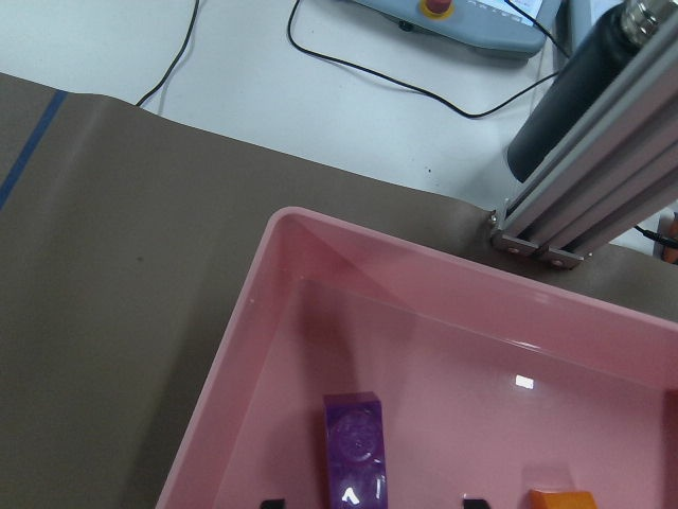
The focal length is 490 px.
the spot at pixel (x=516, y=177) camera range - 51.9 cm.
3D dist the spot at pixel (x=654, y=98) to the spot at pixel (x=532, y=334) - 17.1 cm.
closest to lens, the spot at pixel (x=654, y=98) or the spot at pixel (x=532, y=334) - The spot at pixel (x=654, y=98).
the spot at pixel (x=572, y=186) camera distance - 27.7 cm.
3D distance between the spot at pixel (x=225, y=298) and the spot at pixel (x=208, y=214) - 6.8 cm.
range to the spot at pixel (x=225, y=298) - 35.6 cm.
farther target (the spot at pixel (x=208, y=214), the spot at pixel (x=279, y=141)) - The spot at pixel (x=279, y=141).
